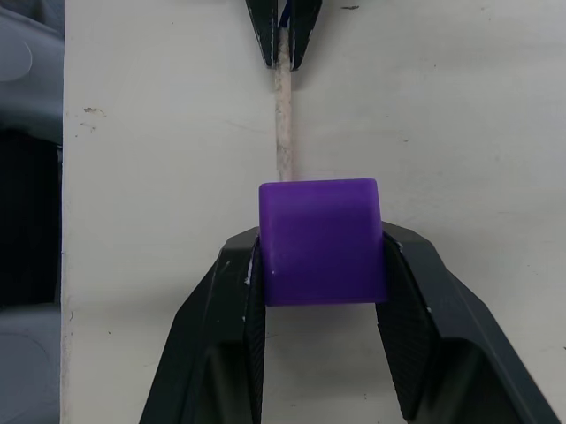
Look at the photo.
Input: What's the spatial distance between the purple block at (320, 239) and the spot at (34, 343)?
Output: 25cm.
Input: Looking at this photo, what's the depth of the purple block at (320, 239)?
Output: 8cm.
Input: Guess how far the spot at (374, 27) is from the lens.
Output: 12cm.
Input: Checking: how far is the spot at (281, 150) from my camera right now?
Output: 11cm.
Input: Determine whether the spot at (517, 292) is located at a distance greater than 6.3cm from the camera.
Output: Yes.
